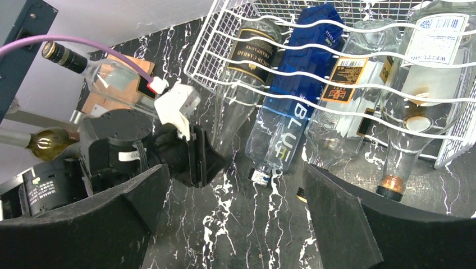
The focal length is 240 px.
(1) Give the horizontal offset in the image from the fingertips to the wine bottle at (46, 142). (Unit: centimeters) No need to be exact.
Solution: 34 cm to the left
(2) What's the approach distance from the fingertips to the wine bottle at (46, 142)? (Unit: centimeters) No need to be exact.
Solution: 19 cm
